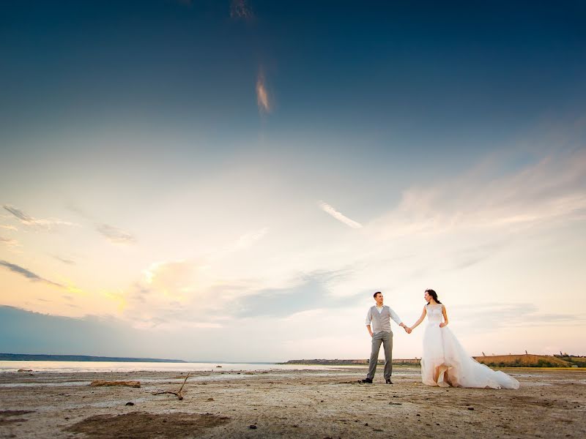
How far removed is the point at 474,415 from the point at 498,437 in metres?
1.55

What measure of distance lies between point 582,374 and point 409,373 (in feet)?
28.0

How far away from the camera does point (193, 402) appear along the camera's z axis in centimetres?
664

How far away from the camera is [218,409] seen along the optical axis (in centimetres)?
568

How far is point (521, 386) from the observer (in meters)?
10.2

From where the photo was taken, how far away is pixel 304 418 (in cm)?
486

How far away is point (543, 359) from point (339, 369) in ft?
57.4

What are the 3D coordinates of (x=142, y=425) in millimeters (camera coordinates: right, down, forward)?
(-2004, 2771, 4414)

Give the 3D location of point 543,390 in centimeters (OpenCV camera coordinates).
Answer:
(678, 467, 890)

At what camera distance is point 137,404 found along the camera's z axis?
626 cm

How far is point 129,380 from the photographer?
44.1 ft

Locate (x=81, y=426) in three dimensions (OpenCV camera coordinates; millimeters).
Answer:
(-2785, 2761, 4371)

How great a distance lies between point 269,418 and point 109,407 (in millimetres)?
3280

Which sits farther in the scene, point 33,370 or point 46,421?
point 33,370

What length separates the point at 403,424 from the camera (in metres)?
4.51

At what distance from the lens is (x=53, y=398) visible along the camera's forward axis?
7.29 meters

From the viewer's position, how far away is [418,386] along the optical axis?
9.89 metres

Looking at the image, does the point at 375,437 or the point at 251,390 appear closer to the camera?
the point at 375,437

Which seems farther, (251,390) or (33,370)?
(33,370)

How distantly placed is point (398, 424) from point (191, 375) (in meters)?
15.2

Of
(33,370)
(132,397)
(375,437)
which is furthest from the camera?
(33,370)

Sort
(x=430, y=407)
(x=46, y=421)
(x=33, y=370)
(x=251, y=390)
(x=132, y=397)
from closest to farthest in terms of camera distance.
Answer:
(x=46, y=421)
(x=430, y=407)
(x=132, y=397)
(x=251, y=390)
(x=33, y=370)

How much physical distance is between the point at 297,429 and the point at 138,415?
2651 mm
